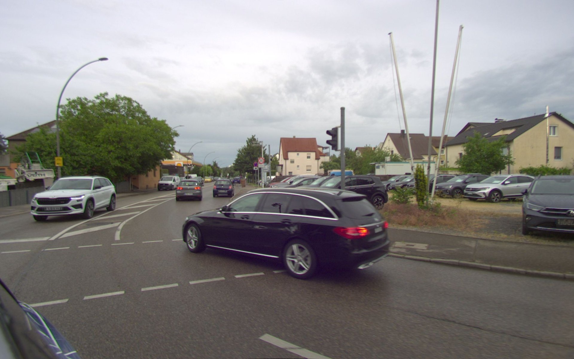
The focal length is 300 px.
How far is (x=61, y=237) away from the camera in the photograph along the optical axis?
324 inches

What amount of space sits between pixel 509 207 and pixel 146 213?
1718 cm

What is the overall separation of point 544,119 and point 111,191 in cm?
4518

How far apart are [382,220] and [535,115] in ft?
151

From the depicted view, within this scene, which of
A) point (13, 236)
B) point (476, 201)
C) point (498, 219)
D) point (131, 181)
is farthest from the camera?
point (131, 181)

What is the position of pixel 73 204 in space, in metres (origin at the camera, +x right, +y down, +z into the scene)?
(-8.22, 0.99, 11.73)

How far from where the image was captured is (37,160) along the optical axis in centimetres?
2586

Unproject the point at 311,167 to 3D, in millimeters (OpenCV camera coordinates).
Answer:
(6752, -2624, 71027)

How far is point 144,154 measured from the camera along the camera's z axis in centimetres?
3077

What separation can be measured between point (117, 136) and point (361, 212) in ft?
101

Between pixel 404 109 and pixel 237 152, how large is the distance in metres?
50.2

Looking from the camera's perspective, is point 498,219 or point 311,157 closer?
point 498,219

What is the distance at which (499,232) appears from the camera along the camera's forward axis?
785 centimetres

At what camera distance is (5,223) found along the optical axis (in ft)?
35.6

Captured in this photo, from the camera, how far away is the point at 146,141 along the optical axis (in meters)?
33.5

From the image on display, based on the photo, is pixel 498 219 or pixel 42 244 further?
pixel 498 219

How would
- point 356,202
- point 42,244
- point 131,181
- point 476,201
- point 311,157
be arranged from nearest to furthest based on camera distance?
point 356,202 → point 42,244 → point 476,201 → point 131,181 → point 311,157

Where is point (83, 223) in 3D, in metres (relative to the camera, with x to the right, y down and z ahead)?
(-7.09, 1.57, 10.65)

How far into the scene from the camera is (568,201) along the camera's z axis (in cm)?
676

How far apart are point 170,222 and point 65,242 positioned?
12.5 ft

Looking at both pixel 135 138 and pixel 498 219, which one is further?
pixel 135 138

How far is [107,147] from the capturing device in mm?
27954

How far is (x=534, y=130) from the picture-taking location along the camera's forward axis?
115ft
